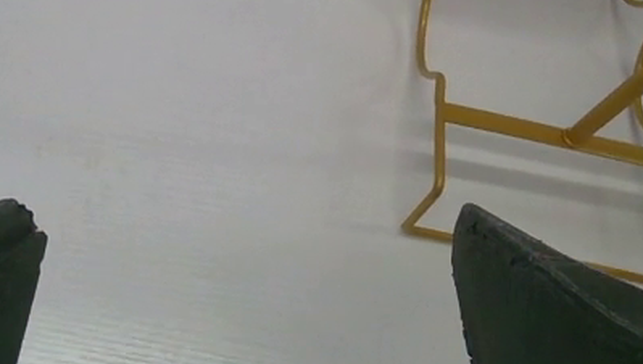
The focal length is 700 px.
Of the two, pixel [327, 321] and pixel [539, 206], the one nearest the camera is pixel [327, 321].
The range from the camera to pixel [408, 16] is 453 millimeters.
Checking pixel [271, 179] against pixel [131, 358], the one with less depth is pixel [131, 358].
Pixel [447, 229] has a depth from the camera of 396 millimeters.
